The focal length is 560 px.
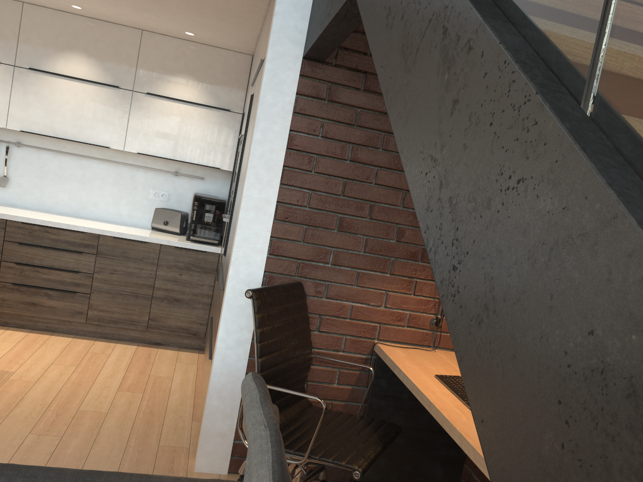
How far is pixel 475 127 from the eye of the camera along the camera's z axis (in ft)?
2.21

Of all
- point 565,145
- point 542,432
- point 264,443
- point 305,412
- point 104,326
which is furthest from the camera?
point 104,326

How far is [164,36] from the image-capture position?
4368 mm

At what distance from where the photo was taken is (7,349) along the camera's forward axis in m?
3.77

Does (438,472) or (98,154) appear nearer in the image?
(438,472)

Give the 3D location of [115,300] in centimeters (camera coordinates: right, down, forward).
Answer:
(-157, 45, 428)

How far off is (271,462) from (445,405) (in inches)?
50.2

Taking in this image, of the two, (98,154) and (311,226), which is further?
(98,154)

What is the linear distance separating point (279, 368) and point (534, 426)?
193 cm

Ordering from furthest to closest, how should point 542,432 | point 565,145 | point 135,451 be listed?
point 135,451
point 565,145
point 542,432

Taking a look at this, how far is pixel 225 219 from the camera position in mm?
3848

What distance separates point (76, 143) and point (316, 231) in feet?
9.59

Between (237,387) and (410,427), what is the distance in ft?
2.95

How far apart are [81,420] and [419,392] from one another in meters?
1.88

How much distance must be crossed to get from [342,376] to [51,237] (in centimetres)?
260

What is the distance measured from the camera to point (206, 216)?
441 centimetres

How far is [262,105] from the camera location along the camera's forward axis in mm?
2537

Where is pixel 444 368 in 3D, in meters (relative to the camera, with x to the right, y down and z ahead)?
(0.55, 0.57, 2.52)

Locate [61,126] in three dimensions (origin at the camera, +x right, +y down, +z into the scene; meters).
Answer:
(-2.00, -0.88, 4.31)

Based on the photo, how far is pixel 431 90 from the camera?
0.84 meters

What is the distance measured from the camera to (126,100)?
4.37 m

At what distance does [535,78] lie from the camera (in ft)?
1.90
